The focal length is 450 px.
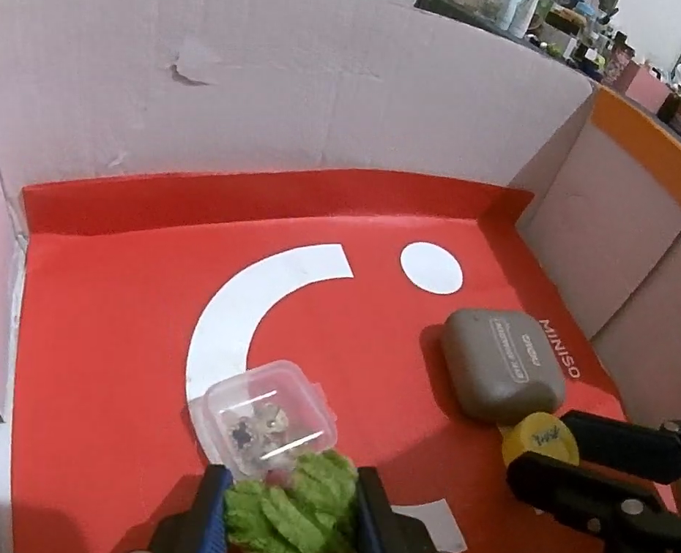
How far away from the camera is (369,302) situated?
18.7cm

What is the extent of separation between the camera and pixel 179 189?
0.174 m

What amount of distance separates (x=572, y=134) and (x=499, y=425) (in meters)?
0.166

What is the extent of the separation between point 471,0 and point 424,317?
1.134 metres

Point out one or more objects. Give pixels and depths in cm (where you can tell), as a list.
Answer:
- cardboard box (115,328): 14.4 cm
- small clear plastic case (269,419)
- green ridged soft toy (294,529): 9.1 cm
- cap (540,441): 14.2 cm

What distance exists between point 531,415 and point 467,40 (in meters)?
0.156

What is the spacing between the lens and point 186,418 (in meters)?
0.129

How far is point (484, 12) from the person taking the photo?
3.148 ft

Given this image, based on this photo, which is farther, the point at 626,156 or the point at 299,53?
the point at 626,156

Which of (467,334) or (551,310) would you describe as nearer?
(467,334)

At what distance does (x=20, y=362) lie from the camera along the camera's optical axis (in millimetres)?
123

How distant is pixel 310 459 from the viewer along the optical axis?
4.26 inches

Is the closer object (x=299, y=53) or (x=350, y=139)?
(x=299, y=53)

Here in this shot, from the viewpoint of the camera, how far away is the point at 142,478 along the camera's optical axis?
0.111 meters

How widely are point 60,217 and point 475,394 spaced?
0.176 meters

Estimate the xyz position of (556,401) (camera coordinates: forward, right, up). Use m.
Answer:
(0.157, 0.086, -0.045)

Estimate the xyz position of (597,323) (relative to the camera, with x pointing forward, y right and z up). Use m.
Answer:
(0.213, 0.139, -0.019)

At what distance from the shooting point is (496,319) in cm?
17.4
